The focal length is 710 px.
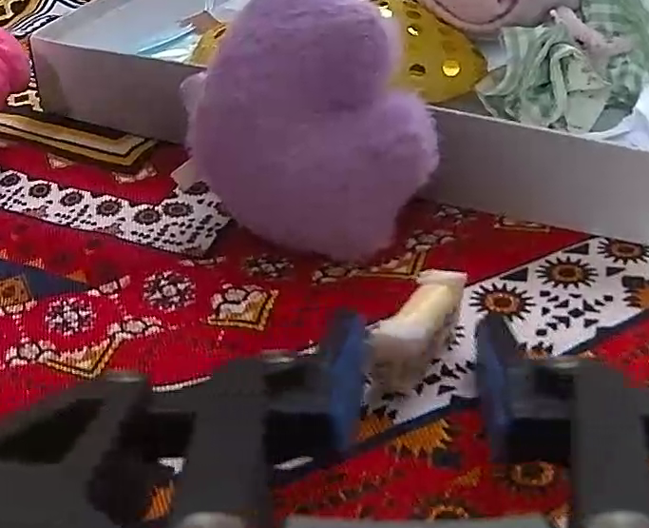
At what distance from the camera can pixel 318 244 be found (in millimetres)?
201

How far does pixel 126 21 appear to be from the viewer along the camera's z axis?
31.5 cm

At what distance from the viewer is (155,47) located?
315mm

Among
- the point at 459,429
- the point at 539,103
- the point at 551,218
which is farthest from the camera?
the point at 539,103

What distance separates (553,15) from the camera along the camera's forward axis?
24.4cm

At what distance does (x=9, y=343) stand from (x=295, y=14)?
119 millimetres

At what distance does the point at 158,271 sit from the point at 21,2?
11.05 inches

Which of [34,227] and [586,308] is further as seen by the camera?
[34,227]

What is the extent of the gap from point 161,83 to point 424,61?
9.7 cm

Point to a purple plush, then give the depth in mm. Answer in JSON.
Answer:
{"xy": [313, 123], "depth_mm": 186}

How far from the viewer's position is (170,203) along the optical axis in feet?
0.756

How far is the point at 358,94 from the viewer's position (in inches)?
7.24

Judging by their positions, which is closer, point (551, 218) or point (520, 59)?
point (551, 218)

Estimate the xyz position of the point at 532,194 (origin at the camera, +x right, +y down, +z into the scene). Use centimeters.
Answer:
(6.2, -2.0, 20.6)

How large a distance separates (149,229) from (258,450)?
0.154 metres

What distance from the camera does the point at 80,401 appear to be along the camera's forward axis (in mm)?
88

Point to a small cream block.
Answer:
[417,318]

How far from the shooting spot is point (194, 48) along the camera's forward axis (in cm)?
30.3

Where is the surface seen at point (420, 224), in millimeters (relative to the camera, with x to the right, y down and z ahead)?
(29, -12, 217)

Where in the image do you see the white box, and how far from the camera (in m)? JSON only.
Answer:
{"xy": [624, 208], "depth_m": 0.195}
